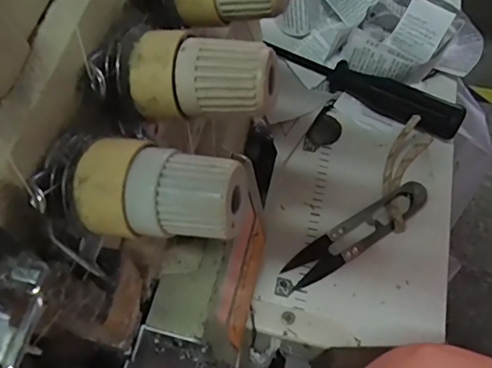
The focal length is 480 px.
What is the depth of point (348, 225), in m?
0.284
